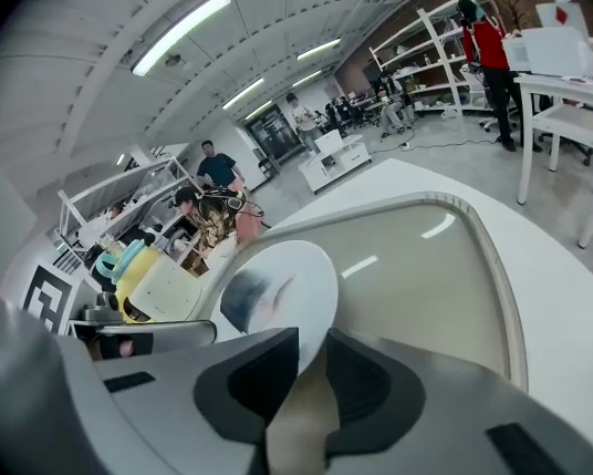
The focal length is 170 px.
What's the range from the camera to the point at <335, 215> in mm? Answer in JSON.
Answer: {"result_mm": 210}
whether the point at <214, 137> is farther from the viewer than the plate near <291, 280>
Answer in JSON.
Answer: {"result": true}
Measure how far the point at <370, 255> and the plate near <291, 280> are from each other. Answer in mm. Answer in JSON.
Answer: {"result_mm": 74}
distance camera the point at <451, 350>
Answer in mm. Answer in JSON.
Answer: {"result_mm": 56}
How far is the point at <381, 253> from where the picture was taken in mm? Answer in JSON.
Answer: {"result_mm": 133}
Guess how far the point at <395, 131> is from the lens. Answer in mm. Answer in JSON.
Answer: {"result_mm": 2659}
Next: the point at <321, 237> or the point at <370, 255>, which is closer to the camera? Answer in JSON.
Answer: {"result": "point at <370, 255>"}
